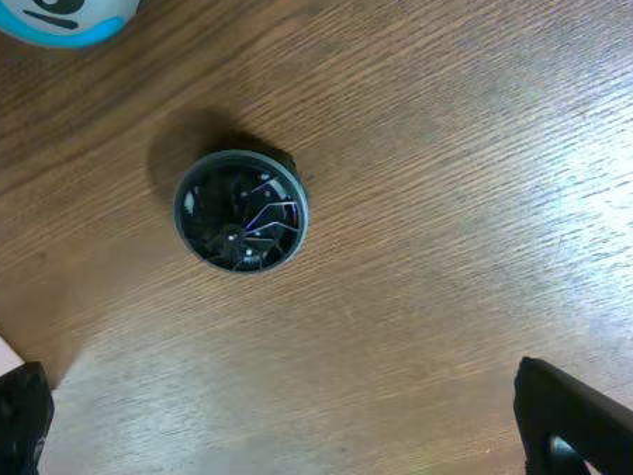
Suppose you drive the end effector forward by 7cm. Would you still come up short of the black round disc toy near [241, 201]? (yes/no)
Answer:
yes
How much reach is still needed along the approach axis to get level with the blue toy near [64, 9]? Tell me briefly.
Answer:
6.2cm from the fingertips.
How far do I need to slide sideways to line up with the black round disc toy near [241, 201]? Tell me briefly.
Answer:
Around 1.1cm to the left.
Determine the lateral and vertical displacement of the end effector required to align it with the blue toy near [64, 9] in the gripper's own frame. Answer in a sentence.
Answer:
Go 5.6cm to the left and 7.2cm up.
